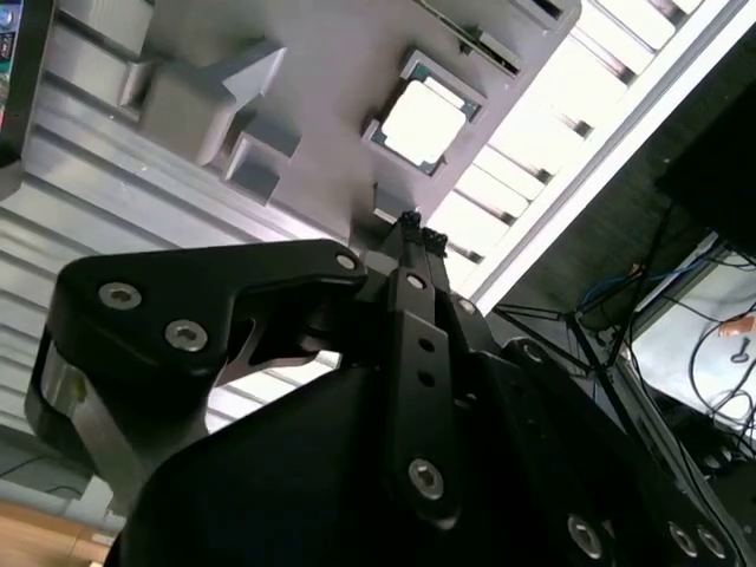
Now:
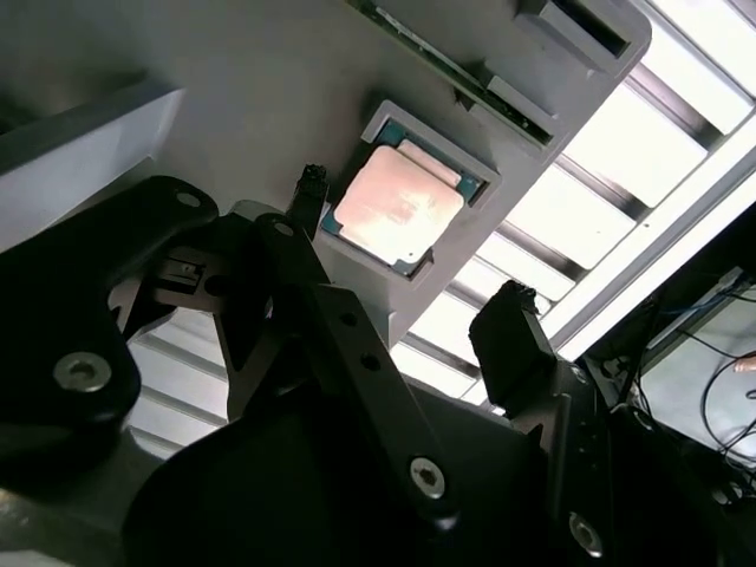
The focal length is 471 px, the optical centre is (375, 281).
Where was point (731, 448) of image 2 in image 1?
[719, 411]
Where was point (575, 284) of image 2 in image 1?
[545, 186]
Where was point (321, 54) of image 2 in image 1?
[376, 23]
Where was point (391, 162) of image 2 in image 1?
[419, 92]
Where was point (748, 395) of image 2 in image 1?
[732, 359]
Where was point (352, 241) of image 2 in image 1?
[393, 149]
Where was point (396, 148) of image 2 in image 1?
[422, 82]
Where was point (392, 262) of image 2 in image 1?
[419, 164]
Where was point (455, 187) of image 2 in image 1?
[460, 109]
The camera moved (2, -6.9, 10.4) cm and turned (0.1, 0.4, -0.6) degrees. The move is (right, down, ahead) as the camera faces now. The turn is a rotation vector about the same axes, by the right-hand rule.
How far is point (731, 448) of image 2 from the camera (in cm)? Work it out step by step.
Same point in image 1: (719, 411)
Lens distortion: small
With the camera's turn undone = (719, 411) rotated by (-0.1, -0.4, 0.6) degrees = (713, 415)
Parallax in y = 415 - 448 = -33 px
Pixels from centre = 415 - 281 = 134 px
Depth = (focal length × move down - pixels from centre × move ahead) / parallax = (471 × (-6.9) - 134 × 10.4) / (-33) = (-3249.9 - 1393.6) / (-33) = -4643.5 / (-33) = 140.7 cm
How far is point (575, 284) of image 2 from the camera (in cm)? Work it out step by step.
Same point in image 1: (545, 186)
Lens distortion: small
With the camera's turn undone = (545, 186) rotated by (-0.1, -0.4, 0.6) degrees = (542, 189)
Parallax in y = 189 - 284 = -95 px
Pixels from centre = 189 - 281 = -92 px
Depth = (focal length × move down - pixels from centre × move ahead) / parallax = (471 × (-6.9) - (-92) × 10.4) / (-95) = (-3249.9 - (-956.8)) / (-95) = -2293.1 / (-95) = 24.1 cm
